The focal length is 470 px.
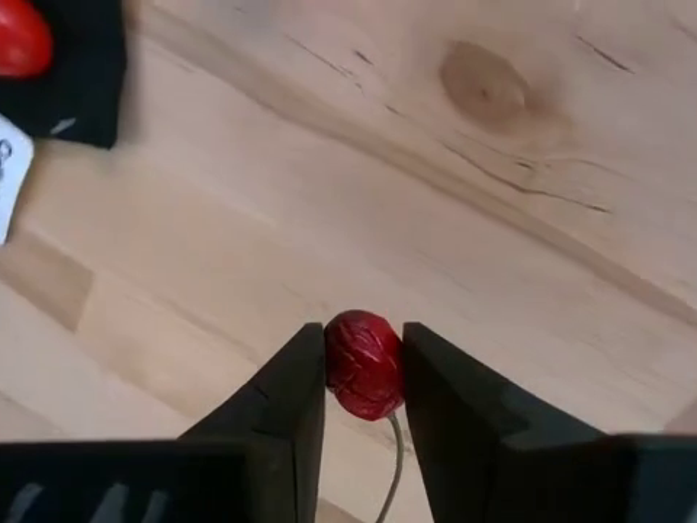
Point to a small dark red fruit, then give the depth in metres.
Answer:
(362, 368), 0.093 metres

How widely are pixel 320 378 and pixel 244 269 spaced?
3.35 inches

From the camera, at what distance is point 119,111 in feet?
0.486

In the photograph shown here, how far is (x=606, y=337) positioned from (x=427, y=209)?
6.6cm

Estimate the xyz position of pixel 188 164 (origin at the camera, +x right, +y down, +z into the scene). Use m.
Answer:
(-0.052, -0.031, 0.150)

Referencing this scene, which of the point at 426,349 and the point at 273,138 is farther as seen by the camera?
the point at 273,138

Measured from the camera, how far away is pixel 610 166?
0.130m

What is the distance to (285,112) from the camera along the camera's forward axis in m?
0.140

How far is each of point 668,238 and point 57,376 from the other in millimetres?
224

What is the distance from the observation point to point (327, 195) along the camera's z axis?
146 millimetres

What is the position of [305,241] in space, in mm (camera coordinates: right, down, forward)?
(-14, -6, 152)

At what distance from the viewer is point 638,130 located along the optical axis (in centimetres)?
12.6

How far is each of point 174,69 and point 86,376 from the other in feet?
0.421

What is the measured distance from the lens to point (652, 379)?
14.7 centimetres

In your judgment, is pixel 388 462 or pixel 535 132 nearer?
pixel 535 132

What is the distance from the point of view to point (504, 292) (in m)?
0.147

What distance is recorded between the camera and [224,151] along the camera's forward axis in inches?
5.78

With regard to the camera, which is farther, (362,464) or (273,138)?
(362,464)
